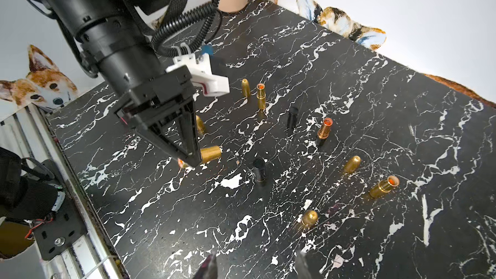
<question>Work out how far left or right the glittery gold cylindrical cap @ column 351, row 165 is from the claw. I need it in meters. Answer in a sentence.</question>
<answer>Compared with the fingertips, the glittery gold cylindrical cap @ column 351, row 165 sits off to the side by 0.165 meters to the right.</answer>
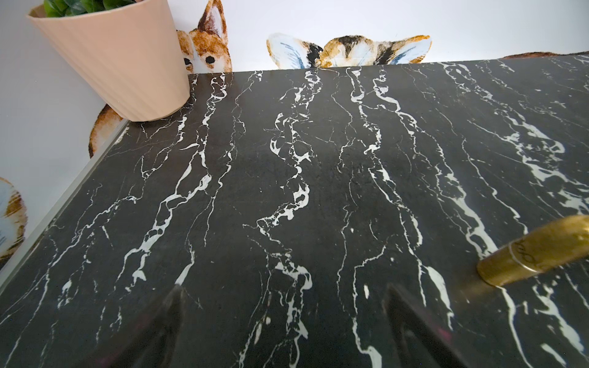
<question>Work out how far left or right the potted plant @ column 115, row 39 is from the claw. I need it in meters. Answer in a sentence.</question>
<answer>Compared with the fingertips, the potted plant @ column 115, row 39 sits off to the side by 0.176 meters to the left.</answer>
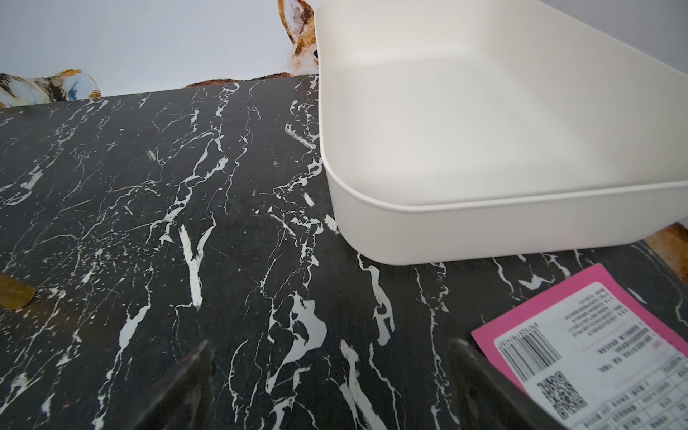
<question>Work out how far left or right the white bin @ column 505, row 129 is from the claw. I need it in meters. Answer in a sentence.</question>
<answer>Compared with the fingertips, the white bin @ column 505, row 129 sits off to the side by 0.186 meters to the right.</answer>
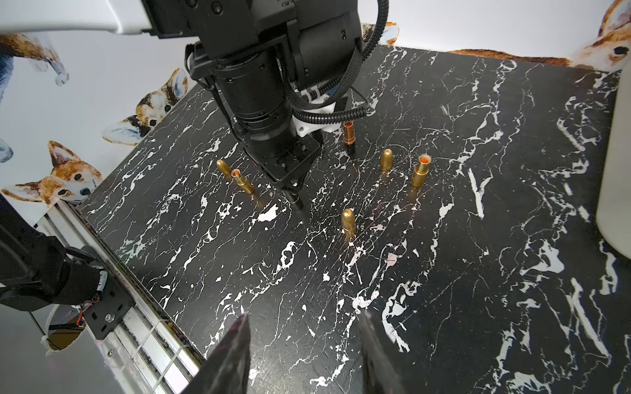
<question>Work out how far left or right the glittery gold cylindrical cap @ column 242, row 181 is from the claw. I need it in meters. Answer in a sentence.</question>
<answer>Compared with the fingertips, the glittery gold cylindrical cap @ column 242, row 181 sits off to the side by 0.120 meters to the left.</answer>
